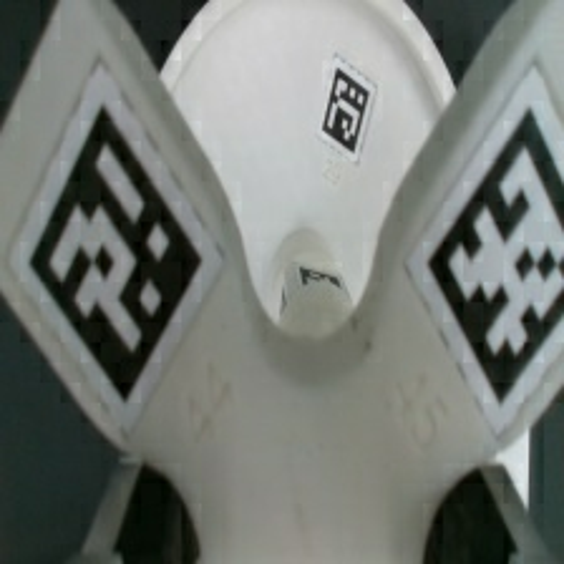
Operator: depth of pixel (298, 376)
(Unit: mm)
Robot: 70
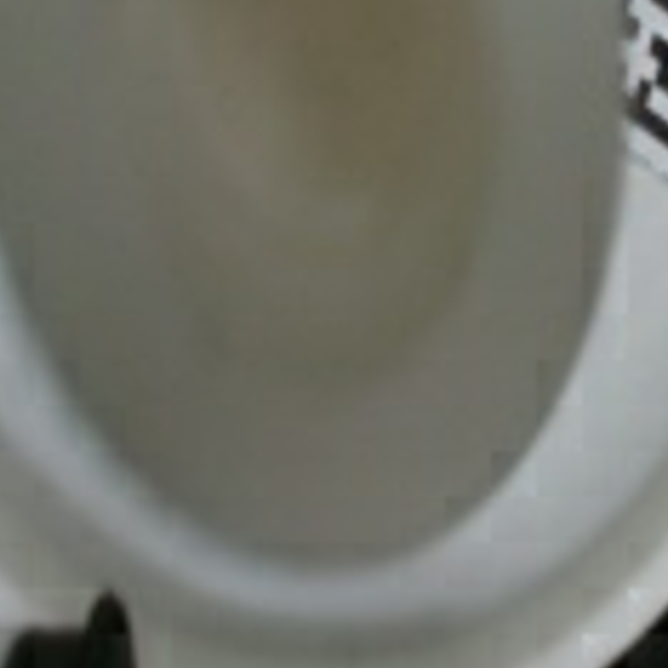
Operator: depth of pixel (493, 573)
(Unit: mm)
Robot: 183
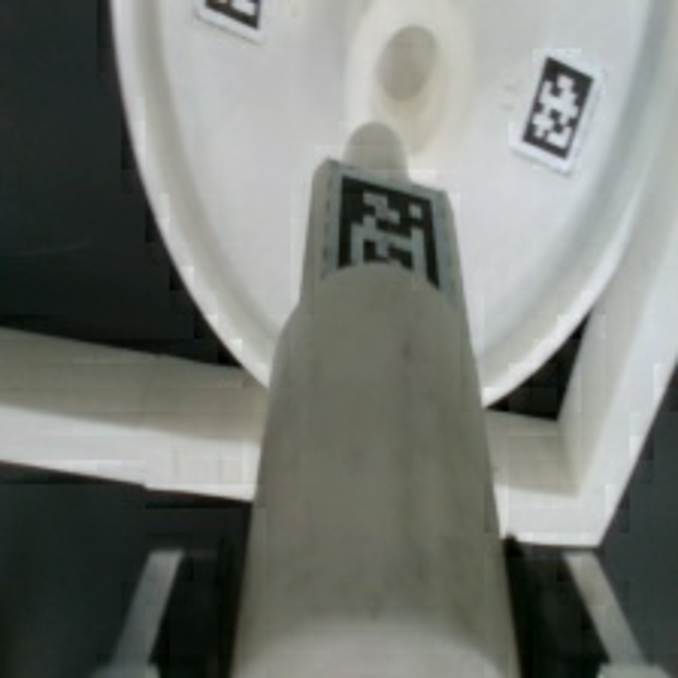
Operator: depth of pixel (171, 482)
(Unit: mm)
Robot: 226
